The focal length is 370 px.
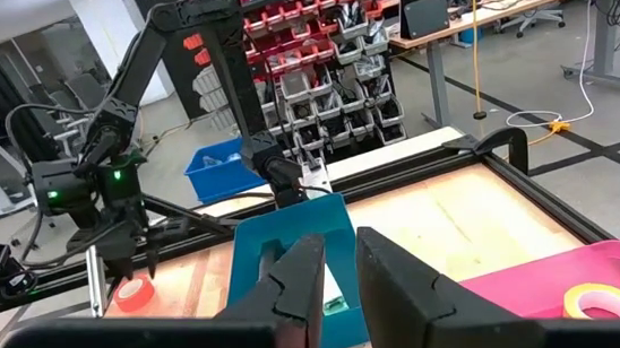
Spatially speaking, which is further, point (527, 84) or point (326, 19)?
point (527, 84)

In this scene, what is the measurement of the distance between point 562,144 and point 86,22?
5241 mm

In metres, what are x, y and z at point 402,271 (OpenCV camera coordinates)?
(0.019, 0.020, 0.074)

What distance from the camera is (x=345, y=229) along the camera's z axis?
611 mm

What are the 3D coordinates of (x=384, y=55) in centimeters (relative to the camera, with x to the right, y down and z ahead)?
(44.6, -71.3, 222.1)

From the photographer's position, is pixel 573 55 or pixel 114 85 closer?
pixel 114 85

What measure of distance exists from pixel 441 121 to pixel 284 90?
45.44 inches

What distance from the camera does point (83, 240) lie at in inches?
21.13

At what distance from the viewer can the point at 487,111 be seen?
2.817 m

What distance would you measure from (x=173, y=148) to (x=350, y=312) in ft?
13.700

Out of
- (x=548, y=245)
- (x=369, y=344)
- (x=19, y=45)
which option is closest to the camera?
(x=369, y=344)

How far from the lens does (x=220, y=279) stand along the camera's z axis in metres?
0.609

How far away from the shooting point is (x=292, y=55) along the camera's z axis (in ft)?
7.451

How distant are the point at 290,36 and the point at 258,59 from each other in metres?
0.239

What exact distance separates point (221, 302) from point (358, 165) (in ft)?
1.306

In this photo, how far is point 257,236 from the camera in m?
0.607

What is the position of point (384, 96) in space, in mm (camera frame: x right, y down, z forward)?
(467, -489, 2327)

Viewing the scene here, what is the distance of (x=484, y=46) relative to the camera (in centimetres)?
427.9

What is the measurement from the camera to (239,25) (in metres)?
0.565

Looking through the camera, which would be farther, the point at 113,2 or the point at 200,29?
the point at 113,2

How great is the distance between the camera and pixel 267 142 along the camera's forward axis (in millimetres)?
639

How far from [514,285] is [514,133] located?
0.374 metres

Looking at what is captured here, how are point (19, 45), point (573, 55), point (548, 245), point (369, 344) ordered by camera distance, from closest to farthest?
point (369, 344), point (548, 245), point (573, 55), point (19, 45)
